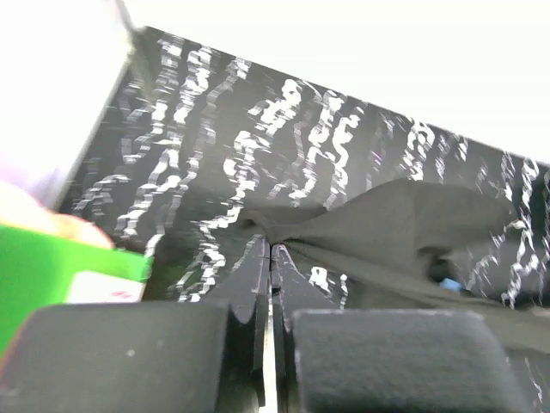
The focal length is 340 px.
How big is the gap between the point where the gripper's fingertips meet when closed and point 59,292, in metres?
0.215

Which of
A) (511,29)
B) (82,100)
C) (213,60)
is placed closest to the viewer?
(511,29)

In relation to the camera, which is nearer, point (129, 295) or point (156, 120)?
point (129, 295)

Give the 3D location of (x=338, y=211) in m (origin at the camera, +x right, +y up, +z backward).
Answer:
(0.098, -0.002, -0.530)

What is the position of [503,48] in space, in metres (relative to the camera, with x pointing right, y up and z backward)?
(0.279, 0.198, -0.407)

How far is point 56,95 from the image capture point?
461 millimetres

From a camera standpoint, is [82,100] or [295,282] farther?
[82,100]

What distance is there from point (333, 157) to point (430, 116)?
0.191 meters

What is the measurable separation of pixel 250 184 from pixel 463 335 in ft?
1.622

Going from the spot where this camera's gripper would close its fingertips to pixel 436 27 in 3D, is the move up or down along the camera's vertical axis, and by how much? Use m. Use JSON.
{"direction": "up", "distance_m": 0.242}

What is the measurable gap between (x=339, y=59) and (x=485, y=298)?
0.440 meters

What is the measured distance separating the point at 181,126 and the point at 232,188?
5.11 inches

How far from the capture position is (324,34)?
470 millimetres

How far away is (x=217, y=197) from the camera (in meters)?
0.511

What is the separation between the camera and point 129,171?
501mm

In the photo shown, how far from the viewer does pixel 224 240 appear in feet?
1.633

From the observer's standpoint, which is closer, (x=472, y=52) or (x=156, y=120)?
(x=472, y=52)

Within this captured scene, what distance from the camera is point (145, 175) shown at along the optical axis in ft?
1.650

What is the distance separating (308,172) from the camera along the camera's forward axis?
539 mm

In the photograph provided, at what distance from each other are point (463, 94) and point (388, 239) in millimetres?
247

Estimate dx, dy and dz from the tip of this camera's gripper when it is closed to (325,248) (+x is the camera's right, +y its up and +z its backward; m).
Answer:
(0.076, -0.039, -0.360)

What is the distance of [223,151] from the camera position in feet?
1.732

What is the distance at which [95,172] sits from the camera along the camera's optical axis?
494 mm

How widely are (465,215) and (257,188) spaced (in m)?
0.352

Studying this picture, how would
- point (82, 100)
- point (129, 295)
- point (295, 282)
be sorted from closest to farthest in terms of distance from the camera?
point (295, 282) → point (129, 295) → point (82, 100)

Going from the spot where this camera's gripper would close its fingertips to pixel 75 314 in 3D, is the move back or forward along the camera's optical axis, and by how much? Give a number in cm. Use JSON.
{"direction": "back", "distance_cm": 11.5}

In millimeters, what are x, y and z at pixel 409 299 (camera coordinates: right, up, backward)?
(203, -137, -508)
